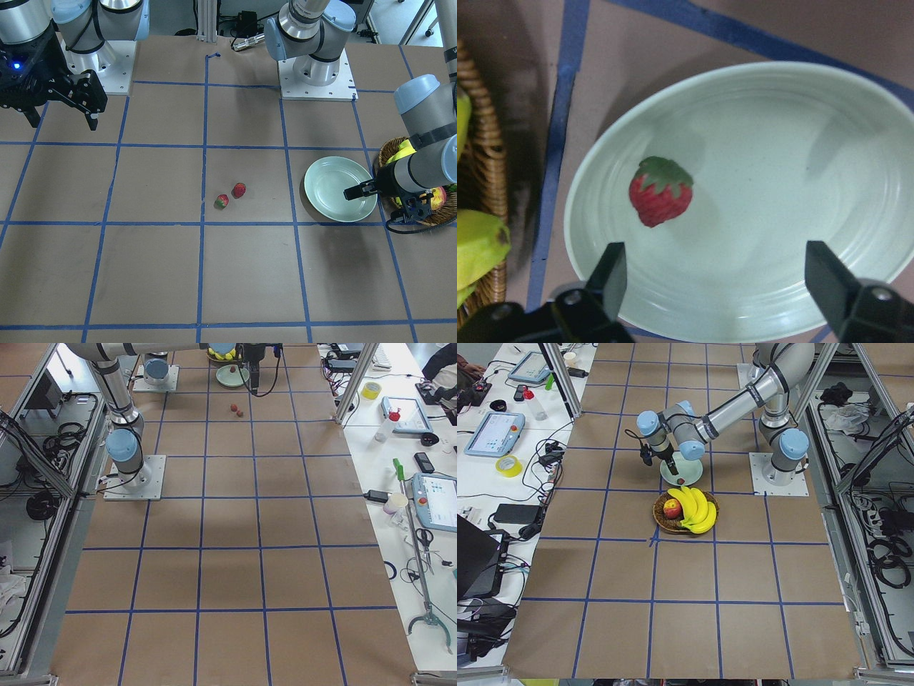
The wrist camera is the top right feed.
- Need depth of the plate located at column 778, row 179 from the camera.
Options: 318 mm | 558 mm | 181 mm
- 181 mm
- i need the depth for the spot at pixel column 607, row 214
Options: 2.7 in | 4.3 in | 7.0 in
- 7.0 in
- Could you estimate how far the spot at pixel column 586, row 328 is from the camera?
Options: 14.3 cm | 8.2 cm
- 8.2 cm
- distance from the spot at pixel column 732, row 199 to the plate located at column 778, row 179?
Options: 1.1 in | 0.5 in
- 1.1 in
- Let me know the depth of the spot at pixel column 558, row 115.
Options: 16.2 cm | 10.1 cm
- 16.2 cm
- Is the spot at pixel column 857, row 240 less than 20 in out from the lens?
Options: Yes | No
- Yes
